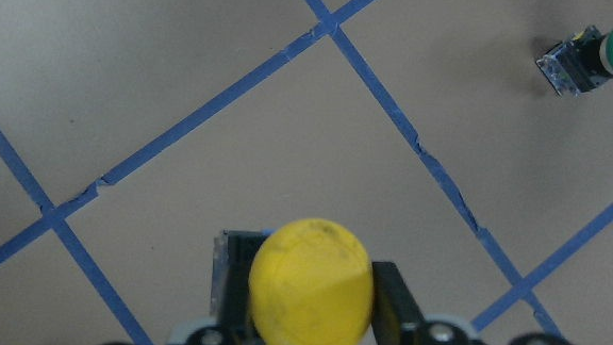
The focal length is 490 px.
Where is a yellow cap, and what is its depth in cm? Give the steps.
Position in the image: (311, 286)
Opposite edges: (250, 291), (373, 291)
Apparent span = 373 - 250 = 123 px
Real span ≈ 3.5 cm
Depth = focal length · real span / apparent span = 490 · 3.5 / 123 = 13.9 cm
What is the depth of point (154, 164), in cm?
35.4
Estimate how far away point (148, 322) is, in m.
0.35
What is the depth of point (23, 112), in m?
0.35
